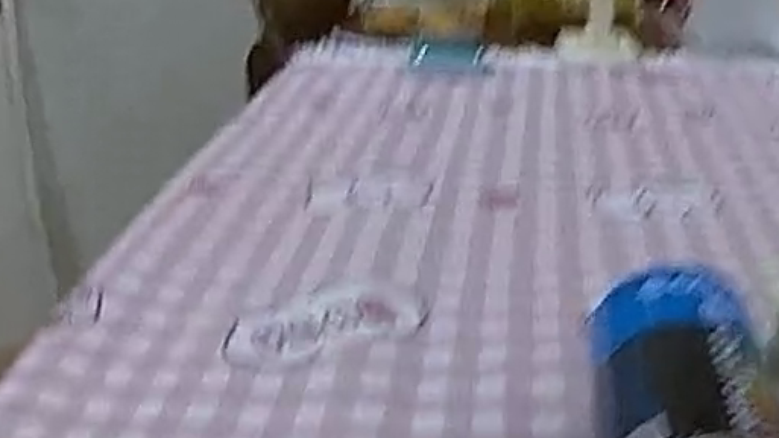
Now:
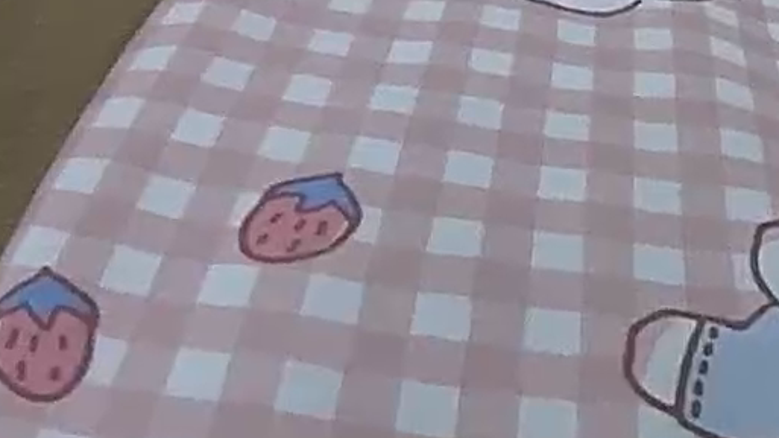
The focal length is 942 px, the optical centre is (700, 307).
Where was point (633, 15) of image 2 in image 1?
[314, 362]
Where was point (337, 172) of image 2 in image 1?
out of view
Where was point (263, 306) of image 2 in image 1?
out of view
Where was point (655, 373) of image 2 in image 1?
out of view
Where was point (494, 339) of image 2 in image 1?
out of view
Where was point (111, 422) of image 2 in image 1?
out of view
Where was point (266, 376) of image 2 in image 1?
out of view
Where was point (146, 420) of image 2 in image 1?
out of view
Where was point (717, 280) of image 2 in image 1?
out of view
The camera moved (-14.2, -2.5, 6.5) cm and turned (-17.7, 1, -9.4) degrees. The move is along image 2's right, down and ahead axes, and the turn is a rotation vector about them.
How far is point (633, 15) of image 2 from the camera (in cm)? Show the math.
Same point in image 1: (314, 362)
Lens distortion: too large to triangulate
Depth by eye ≈ 29.5 cm
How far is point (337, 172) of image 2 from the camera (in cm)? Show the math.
Same point in image 1: out of view, so can't triangulate
Depth by eye ≈ 21.5 cm
